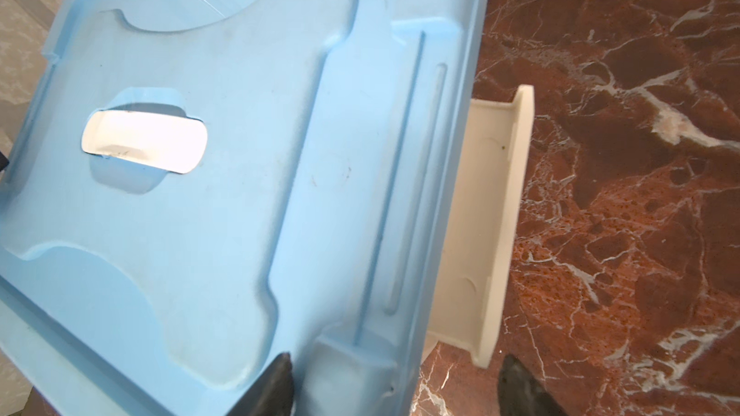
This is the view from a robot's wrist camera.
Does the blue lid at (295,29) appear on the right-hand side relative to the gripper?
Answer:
No.
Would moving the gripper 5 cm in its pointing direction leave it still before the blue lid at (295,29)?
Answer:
Yes.
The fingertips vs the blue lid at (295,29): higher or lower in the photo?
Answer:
Lower.
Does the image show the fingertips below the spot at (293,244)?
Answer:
Yes.
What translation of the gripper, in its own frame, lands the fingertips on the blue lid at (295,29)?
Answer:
4.0 cm left, 8.6 cm up, 9.0 cm forward.
